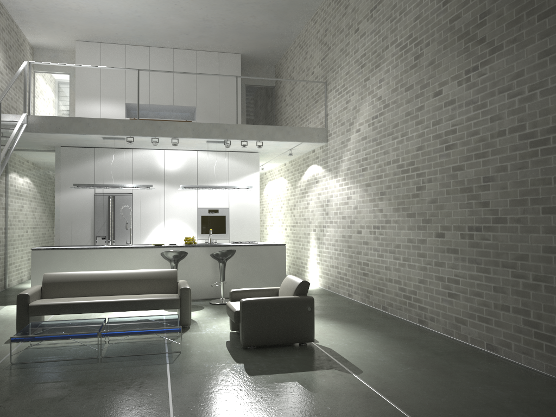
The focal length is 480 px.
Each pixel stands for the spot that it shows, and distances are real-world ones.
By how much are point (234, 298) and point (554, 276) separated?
137 inches

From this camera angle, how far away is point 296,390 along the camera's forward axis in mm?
3945

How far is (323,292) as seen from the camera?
9.43m

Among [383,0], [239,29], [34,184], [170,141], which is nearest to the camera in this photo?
[383,0]

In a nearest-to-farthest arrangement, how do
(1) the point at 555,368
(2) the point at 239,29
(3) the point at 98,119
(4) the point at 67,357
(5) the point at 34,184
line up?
(1) the point at 555,368 < (4) the point at 67,357 < (3) the point at 98,119 < (5) the point at 34,184 < (2) the point at 239,29

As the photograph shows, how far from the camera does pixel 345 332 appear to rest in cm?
600

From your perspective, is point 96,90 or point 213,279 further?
point 96,90

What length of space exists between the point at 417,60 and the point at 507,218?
2.67m

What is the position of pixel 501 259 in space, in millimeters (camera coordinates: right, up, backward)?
(2250, -511, -4850)

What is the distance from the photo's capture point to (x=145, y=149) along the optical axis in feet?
34.3

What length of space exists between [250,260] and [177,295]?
8.62ft

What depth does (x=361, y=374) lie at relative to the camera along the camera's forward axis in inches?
170

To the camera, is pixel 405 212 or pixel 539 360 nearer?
pixel 539 360

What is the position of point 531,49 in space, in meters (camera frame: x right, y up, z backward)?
(2.35, 1.47, -4.46)

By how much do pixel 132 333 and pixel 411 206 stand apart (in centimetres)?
391

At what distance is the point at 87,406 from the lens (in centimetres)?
363

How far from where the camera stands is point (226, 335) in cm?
591

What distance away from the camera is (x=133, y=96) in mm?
12404

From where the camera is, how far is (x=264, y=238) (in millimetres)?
15588

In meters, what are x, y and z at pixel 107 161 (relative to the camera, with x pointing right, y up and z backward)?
(-3.61, 0.99, -10.17)

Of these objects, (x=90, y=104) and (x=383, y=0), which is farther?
(x=90, y=104)

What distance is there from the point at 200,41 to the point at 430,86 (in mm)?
7746

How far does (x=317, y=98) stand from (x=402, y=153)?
406 cm
